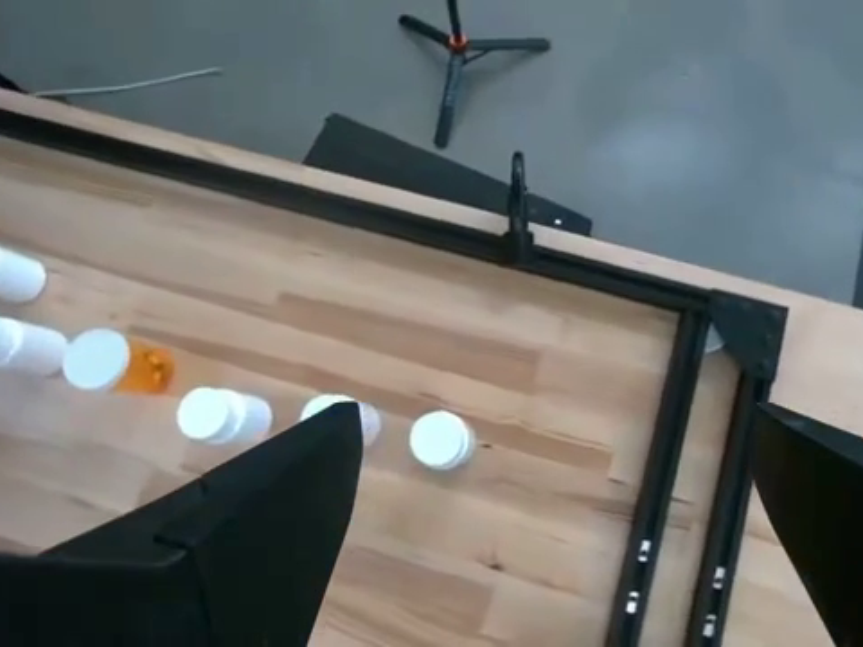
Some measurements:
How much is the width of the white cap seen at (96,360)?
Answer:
roughly 4.8 centimeters
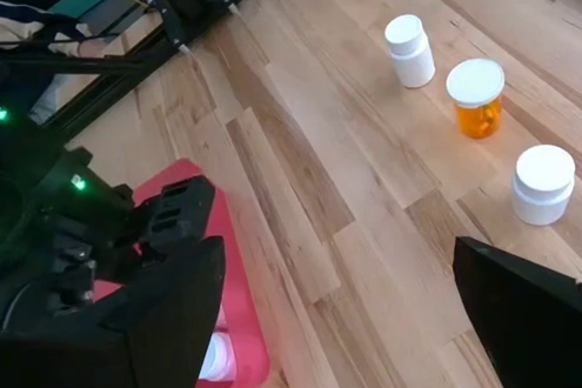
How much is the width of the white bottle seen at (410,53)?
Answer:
roughly 3.7 centimeters
